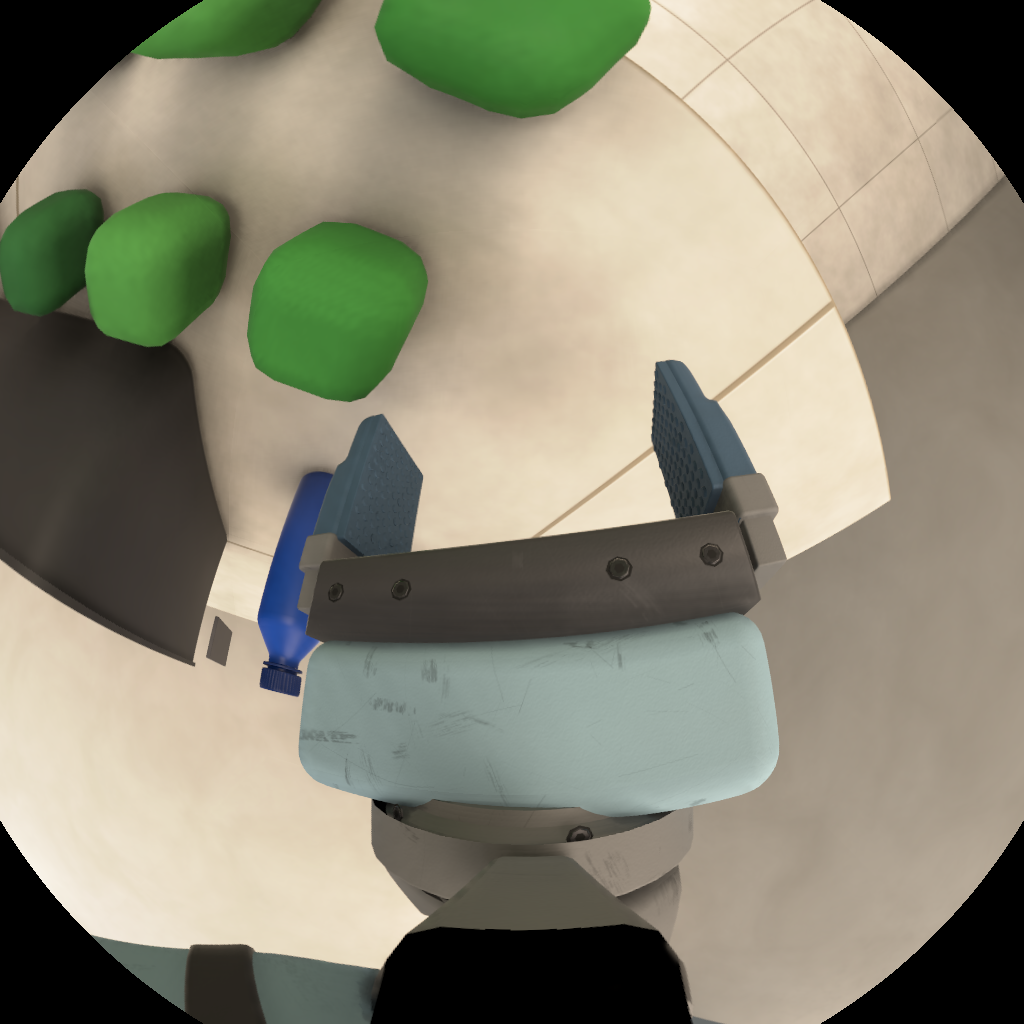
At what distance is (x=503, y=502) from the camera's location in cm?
24.5

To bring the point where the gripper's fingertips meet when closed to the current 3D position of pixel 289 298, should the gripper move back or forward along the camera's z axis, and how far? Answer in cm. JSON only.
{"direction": "back", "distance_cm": 5.6}

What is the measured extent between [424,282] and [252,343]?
0.06 meters

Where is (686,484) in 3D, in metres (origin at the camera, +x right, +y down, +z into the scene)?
(0.049, -0.008, 0.093)

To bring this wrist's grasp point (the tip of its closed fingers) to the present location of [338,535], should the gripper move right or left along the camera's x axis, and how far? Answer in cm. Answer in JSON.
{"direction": "left", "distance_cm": 5.3}

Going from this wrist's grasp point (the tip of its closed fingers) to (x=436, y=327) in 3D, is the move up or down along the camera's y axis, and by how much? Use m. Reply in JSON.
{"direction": "up", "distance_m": 0.046}

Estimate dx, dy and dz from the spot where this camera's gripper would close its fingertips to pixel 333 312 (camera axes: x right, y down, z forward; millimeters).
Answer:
(-51, -21, -50)

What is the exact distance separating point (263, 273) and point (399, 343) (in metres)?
0.05

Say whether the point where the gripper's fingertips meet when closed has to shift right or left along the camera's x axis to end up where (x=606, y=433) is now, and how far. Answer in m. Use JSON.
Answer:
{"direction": "right", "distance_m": 0.048}

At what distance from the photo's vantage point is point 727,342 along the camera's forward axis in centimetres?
13.4

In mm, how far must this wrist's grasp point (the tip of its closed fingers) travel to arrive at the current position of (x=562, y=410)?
57

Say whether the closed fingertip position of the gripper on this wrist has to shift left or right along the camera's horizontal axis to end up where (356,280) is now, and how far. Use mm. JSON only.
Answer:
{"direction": "left", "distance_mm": 45}

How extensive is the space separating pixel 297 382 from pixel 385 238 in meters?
0.06

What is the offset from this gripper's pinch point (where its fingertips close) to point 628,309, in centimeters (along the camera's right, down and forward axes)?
(4.4, -5.2, 0.0)

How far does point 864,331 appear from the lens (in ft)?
2.13

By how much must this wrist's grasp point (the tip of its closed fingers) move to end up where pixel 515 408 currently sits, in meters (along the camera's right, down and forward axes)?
(-0.002, -0.020, 0.049)

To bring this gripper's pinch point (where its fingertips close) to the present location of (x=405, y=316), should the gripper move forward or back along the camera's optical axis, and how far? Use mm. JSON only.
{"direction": "back", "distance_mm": 36}

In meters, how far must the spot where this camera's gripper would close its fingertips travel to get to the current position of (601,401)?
0.06

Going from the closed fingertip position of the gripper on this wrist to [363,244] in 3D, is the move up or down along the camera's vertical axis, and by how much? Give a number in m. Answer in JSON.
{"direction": "up", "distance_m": 0.046}

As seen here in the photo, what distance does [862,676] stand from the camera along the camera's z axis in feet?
1.69
